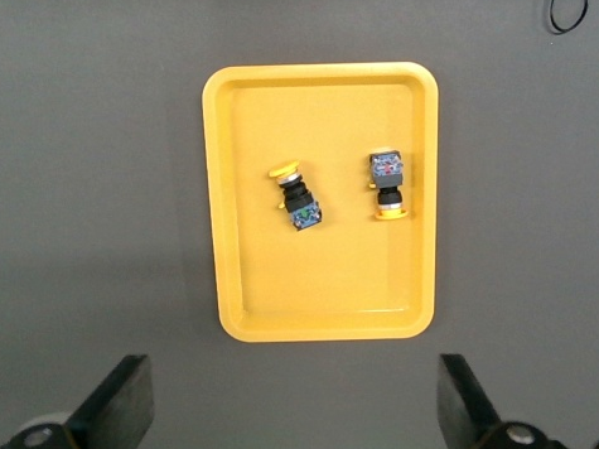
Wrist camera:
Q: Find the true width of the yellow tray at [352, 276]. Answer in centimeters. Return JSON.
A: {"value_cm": 26.5}
